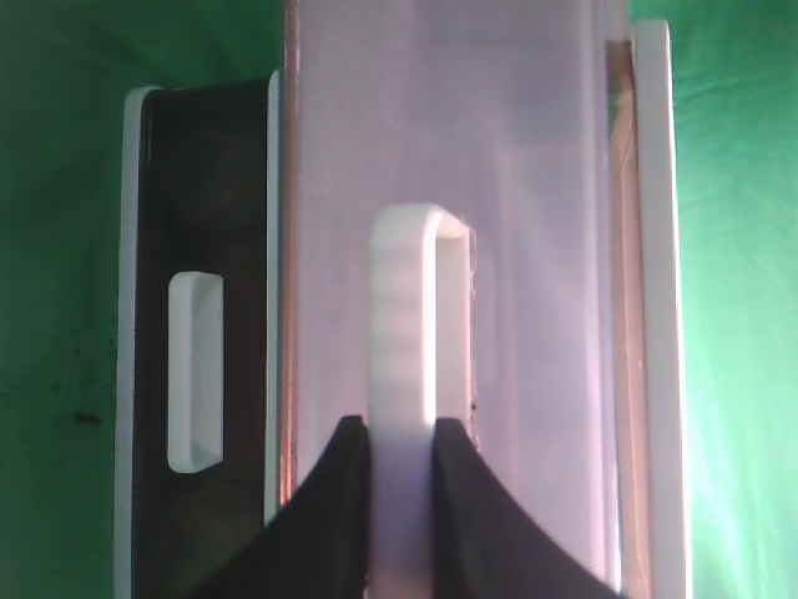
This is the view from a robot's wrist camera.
Input: Length of the white handle at (195, 292), in cm?
Output: 9.7 cm
Input: Estimate depth: the white handle at (195, 292). Give it in cm.
Output: 30.4 cm
